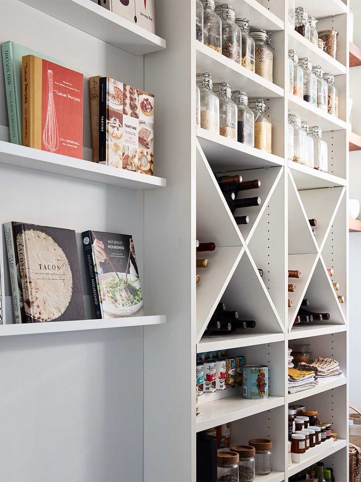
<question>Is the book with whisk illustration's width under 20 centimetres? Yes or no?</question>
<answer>Yes</answer>
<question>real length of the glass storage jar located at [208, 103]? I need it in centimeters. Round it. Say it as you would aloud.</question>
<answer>Twenty centimetres</answer>
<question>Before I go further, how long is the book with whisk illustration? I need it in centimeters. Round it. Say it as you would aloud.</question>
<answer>Twenty-seven centimetres</answer>
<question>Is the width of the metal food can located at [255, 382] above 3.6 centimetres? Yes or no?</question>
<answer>Yes</answer>
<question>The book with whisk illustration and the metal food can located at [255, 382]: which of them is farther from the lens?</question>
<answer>The metal food can</answer>
